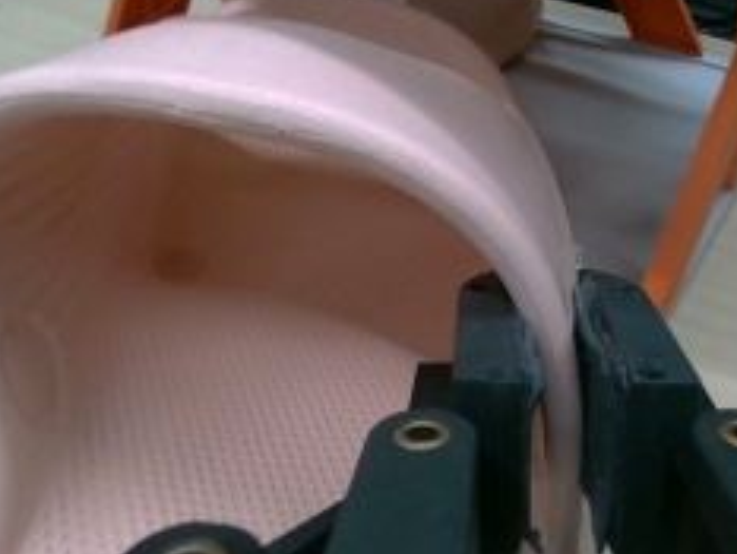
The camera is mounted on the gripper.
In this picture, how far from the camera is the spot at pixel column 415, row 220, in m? 0.17
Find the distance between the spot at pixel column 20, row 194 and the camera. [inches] 4
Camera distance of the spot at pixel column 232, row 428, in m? 0.13
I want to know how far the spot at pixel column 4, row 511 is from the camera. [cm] 12
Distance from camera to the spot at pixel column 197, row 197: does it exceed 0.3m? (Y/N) N.
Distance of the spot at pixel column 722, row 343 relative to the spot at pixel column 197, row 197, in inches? 6
